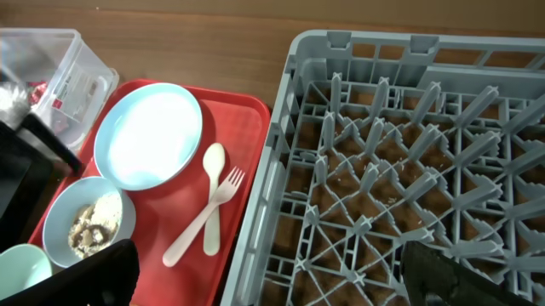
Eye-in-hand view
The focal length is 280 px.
(1) Checking: how far is the dishwasher rack at (409, 170) from the spot at (415, 206)? [mm] No need to be exact. Tell me briefly.
Solution: Straight line: 46 millimetres.
(2) What's the length of the vector from the spot at (58, 229) to the spot at (336, 110)? [mm] No need to be exact. Answer in a sentence.
Solution: They're about 416 millimetres apart.
(3) Checking: how far is the dishwasher rack at (409, 170) from my camera right now? [mm] No need to be exact. Tell me briefly.
Solution: Maybe 343 millimetres.
(4) From the camera's point of view, is the spot at (533, 96) or the spot at (496, 267) farther away? Answer in a sentence.
Solution: The spot at (533, 96), it's more distant.
(5) Give me the depth of the spot at (58, 229). [mm] No need to be exact. Tell me briefly.
Solution: 377 millimetres or so.
(6) Please tell me the depth of the spot at (336, 110) as seen from the camera. [mm] No need to be exact. Tell me briefly.
Solution: Around 376 millimetres.
